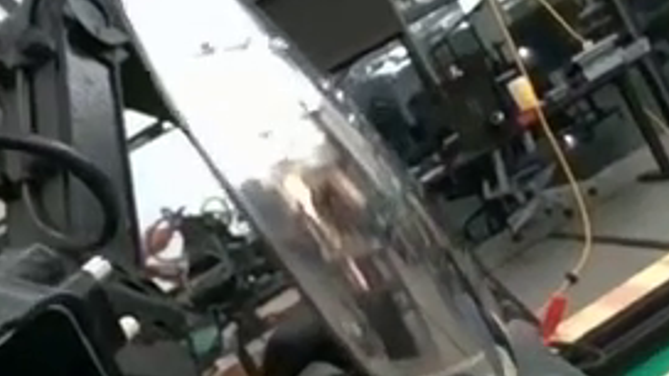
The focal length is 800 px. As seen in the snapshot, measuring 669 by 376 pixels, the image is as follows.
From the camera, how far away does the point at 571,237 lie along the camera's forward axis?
13.675 feet

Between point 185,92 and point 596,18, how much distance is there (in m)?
4.867

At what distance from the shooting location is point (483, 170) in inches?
165.52

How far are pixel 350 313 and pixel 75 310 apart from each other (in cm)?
11.6

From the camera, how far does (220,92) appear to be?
7.8cm

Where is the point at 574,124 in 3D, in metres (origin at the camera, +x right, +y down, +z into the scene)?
(1.399, -0.371, 4.546)

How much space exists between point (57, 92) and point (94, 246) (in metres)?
0.079

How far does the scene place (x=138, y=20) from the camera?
82 millimetres

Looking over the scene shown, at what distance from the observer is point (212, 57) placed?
0.080 m

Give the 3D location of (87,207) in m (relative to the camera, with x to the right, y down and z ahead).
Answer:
(-0.096, 0.008, 0.325)

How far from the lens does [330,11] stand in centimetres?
430.9

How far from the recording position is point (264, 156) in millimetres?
75

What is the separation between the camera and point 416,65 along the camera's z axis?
4.352m

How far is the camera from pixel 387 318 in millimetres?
73

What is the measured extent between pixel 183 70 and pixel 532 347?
2.00 inches

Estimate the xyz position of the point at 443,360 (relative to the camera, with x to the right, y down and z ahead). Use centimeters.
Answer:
(1.0, 1.6, 7.4)
